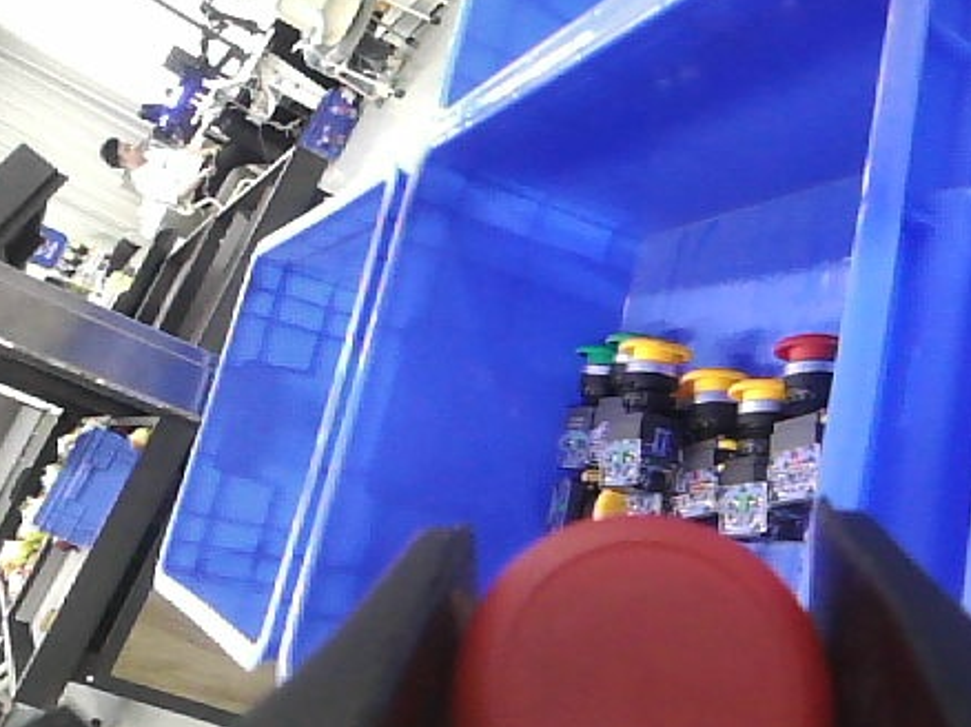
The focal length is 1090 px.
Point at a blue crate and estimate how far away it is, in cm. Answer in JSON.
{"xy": [233, 550], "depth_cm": 98.9}
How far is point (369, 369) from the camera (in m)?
0.628
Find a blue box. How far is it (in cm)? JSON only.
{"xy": [657, 173], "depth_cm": 61.0}
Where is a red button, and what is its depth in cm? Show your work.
Position in the image: (641, 703)
Opposite edges: (457, 688), (830, 688)
Size in pixels = 830 - 457 = 373 px
Actual size ≈ 3.5 cm
Depth = focal length · actual size / size in pixels = 1090 · 3.5 / 373 = 10.2 cm
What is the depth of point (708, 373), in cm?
56.5
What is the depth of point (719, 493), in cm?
53.1
